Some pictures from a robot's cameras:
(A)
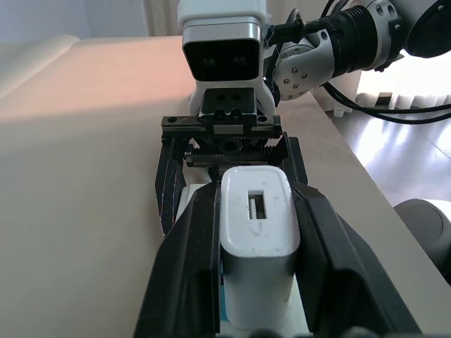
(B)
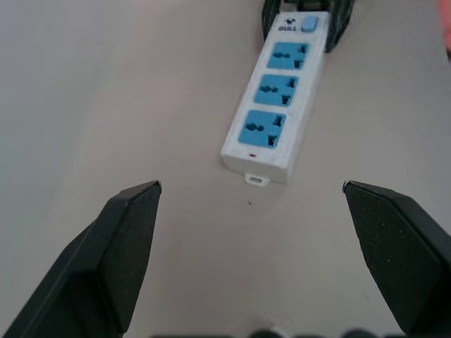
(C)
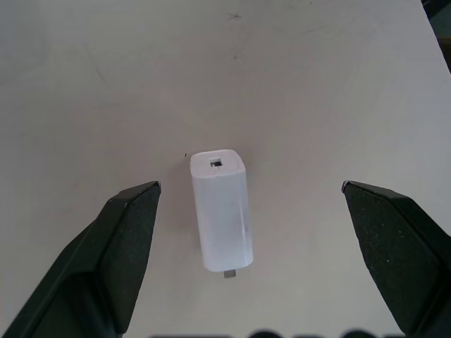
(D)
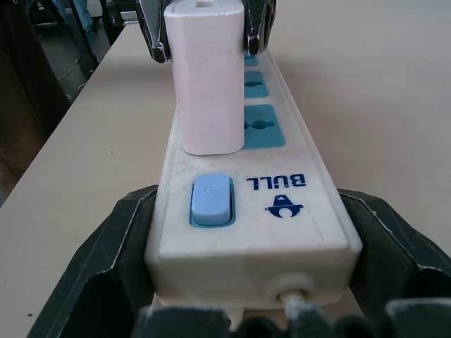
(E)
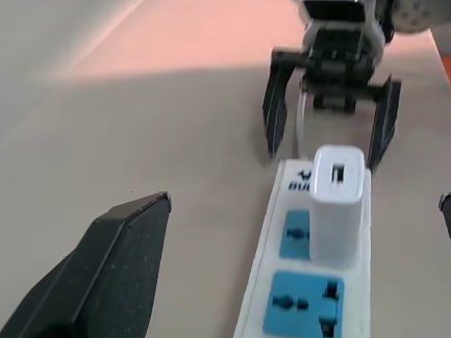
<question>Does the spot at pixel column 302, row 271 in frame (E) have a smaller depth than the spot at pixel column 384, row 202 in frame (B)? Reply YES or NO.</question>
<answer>NO.</answer>
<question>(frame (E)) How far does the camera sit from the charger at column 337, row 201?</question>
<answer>6.7 inches.</answer>
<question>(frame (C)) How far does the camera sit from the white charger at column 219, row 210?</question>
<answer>4.5 inches.</answer>
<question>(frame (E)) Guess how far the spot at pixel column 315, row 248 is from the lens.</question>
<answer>7.6 inches.</answer>
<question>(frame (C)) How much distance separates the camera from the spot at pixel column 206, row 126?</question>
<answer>5.2 inches.</answer>
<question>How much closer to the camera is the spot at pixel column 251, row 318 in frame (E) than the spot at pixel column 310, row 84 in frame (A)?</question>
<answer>2.9 inches.</answer>
